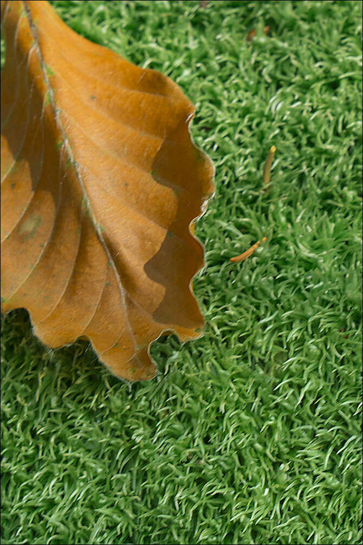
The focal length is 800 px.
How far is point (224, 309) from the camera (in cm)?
24.3
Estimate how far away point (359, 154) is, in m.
0.254
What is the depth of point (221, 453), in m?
0.233
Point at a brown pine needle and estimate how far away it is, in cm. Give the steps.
Location: (268, 165)
Endpoints: (264, 183), (272, 145)
Span in pixels = √((272 - 264)² + (183 - 145)²) = 39 px
Real span ≈ 1.2 cm
Distance from the camera = focal length · real span / span in pixels = 800 · 1.2 / 39 = 24.6 cm
